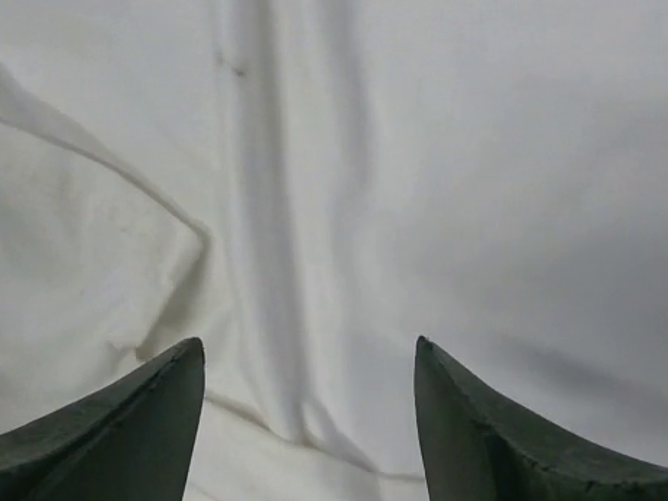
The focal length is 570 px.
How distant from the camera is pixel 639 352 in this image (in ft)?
0.681

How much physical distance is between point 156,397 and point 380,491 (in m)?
0.168

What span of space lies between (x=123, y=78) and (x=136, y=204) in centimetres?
5.5

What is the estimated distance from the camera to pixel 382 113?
0.733ft

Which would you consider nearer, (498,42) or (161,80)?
(498,42)

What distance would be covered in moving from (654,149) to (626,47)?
0.120 ft

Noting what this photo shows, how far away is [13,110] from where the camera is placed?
0.892 ft

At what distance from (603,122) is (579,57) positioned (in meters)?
0.024

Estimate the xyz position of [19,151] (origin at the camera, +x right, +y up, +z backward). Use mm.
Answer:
(-152, 48, -274)

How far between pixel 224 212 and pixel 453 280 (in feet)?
0.332

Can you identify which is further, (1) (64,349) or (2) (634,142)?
(1) (64,349)

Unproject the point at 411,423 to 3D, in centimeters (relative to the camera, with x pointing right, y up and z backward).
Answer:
(3.3, -7.3, -23.7)

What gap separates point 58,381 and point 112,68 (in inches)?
6.18

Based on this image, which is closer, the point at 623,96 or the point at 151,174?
the point at 623,96

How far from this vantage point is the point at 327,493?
25.2 cm

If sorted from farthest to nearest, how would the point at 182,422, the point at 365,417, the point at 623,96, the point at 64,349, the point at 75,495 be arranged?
1. the point at 64,349
2. the point at 365,417
3. the point at 623,96
4. the point at 182,422
5. the point at 75,495

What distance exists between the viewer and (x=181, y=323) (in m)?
0.261

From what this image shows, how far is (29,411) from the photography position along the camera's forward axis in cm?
29.3

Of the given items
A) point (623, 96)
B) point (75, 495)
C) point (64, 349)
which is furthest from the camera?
point (64, 349)

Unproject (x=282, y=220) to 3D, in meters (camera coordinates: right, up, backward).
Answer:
(-0.022, 0.012, -0.239)

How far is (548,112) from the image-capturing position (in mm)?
208

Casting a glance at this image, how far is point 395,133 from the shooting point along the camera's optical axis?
22.3 cm

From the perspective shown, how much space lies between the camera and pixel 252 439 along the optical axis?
259 mm
